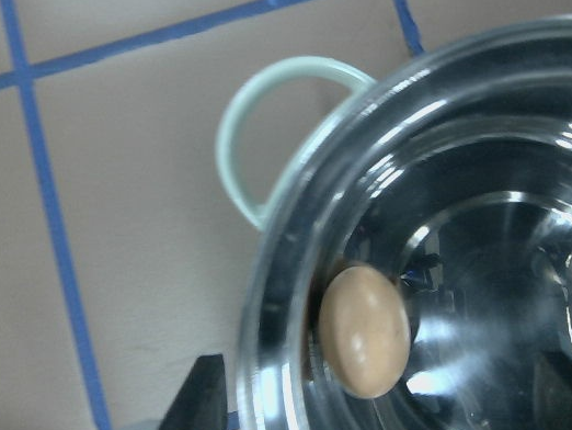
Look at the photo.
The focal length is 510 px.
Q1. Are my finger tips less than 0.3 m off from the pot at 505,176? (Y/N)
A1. Y

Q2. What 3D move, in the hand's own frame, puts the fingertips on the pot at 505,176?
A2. 0.077 m right / 0.050 m up / 0.113 m forward

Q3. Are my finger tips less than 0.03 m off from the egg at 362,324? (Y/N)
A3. N

